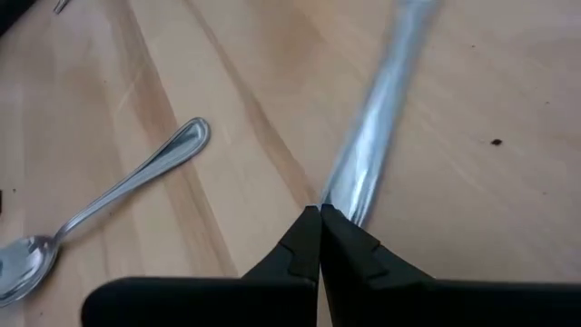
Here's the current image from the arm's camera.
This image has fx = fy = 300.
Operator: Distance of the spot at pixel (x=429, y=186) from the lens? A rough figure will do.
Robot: 10 cm.
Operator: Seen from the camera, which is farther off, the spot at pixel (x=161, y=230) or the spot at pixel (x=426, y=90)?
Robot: The spot at pixel (x=161, y=230).
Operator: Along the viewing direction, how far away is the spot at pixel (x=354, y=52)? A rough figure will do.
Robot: 13 cm.
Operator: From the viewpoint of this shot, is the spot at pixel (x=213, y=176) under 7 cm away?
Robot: No.
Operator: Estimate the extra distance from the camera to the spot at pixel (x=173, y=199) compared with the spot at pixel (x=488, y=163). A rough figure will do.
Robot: 5 cm.
